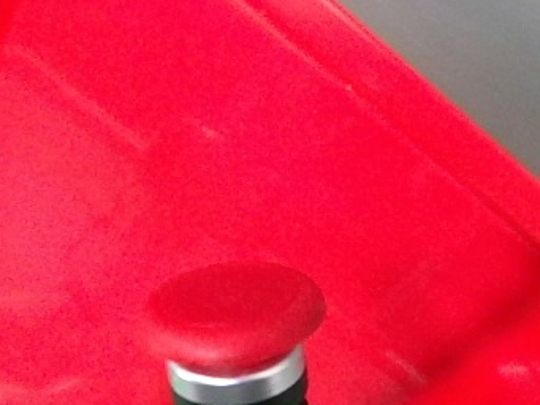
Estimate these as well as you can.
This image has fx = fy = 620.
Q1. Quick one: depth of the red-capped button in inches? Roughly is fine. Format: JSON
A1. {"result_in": 5}

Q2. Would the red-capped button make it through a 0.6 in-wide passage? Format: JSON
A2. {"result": false}

